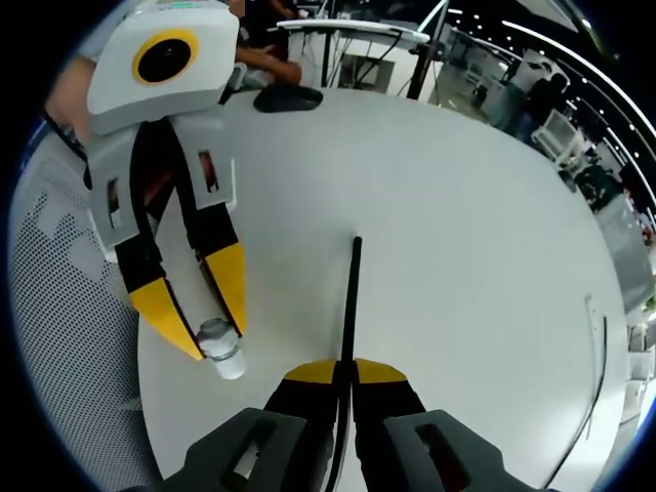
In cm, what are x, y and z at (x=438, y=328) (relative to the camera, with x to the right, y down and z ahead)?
(7.2, 5.4, 13.8)

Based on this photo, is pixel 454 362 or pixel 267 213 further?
pixel 267 213

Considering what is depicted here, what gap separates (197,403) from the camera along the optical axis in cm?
9.3

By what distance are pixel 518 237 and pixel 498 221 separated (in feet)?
0.118

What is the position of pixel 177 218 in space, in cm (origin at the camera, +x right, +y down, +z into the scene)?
(-14.5, -3.2, 15.6)

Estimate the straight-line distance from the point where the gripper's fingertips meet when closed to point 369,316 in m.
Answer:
0.029

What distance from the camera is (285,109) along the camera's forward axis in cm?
24.6

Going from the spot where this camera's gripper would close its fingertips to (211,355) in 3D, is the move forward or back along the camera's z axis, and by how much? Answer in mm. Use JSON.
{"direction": "back", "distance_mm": 39}

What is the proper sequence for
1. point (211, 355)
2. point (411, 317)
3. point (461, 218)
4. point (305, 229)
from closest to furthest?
point (211, 355)
point (411, 317)
point (305, 229)
point (461, 218)

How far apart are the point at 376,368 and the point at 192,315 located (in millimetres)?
124

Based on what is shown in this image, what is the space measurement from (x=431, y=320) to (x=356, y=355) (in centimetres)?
6.0

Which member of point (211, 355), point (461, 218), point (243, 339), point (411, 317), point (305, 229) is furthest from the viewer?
point (461, 218)

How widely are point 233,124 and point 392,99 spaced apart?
28.1cm

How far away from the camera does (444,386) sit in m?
0.117

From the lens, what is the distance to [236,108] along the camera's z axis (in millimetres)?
258

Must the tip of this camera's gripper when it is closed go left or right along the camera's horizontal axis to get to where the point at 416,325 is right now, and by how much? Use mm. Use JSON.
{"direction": "right", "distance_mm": 51}

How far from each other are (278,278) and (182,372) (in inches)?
3.90

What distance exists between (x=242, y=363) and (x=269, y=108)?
299mm

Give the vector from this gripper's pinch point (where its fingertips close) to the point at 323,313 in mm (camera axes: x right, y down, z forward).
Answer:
(-13, -24, 10)

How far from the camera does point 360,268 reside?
6.07 inches

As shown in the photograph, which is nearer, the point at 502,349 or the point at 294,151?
the point at 502,349

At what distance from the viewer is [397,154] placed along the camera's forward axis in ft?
0.747

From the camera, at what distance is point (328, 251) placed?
0.157 m

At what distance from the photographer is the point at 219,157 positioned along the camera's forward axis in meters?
0.095

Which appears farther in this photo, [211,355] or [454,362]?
[454,362]

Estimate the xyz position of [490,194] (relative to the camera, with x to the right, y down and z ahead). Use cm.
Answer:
(19.9, -7.8, 22.5)

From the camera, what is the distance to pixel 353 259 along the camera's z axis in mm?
151
